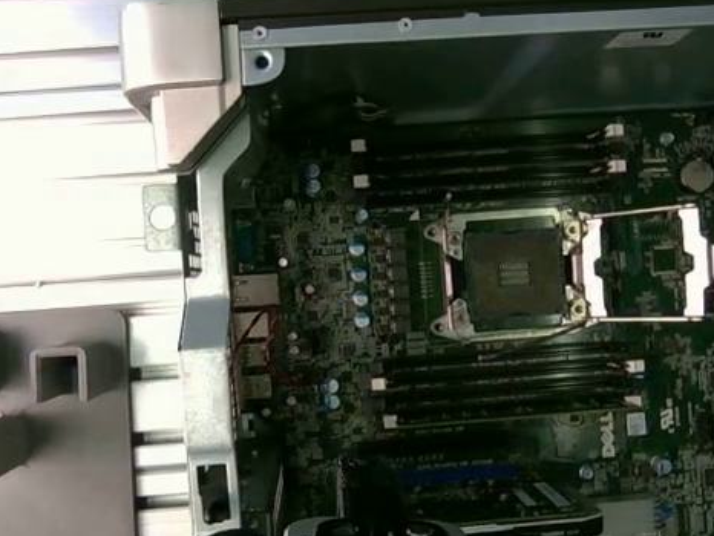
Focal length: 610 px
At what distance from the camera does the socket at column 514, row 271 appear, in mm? approx. 360 millimeters
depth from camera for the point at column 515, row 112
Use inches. approx. 14.0 inches
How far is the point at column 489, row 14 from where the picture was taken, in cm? approx. 21.3 centimeters
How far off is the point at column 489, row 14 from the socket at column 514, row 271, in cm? approx. 17.9 centimeters
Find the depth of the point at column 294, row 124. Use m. approx. 0.337 meters
